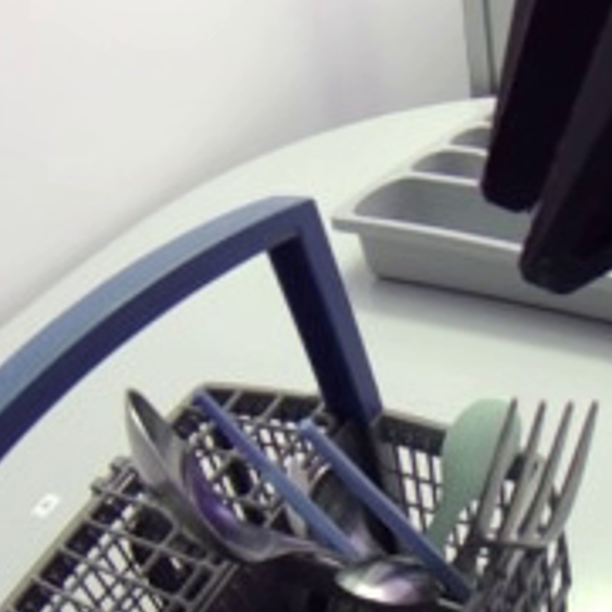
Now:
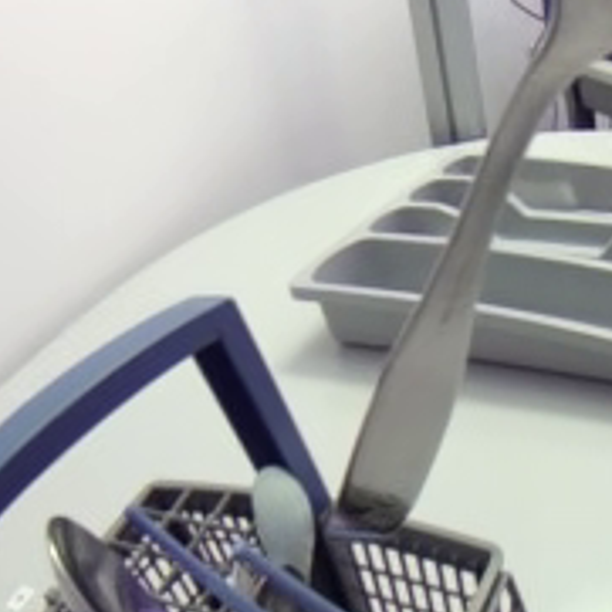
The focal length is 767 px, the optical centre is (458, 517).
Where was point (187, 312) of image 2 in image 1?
[265, 209]
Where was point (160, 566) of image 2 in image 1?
[213, 456]
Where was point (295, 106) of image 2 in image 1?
[338, 48]
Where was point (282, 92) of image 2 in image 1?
[325, 34]
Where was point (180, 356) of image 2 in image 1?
[254, 251]
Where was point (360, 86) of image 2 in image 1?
[402, 33]
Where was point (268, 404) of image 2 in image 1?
[336, 304]
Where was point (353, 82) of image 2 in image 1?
[396, 29]
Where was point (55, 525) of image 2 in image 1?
[135, 396]
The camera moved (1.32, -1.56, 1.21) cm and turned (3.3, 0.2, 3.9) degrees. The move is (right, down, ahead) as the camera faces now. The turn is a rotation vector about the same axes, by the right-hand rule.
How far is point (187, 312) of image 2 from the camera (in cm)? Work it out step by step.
Match in image 1: (265, 209)
Lens distortion: too large to triangulate
Estimated depth ≈ 18.7 cm
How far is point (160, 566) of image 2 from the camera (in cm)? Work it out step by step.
Match in image 1: (213, 456)
Lens distortion: too large to triangulate
Estimated depth ≈ 25.7 cm
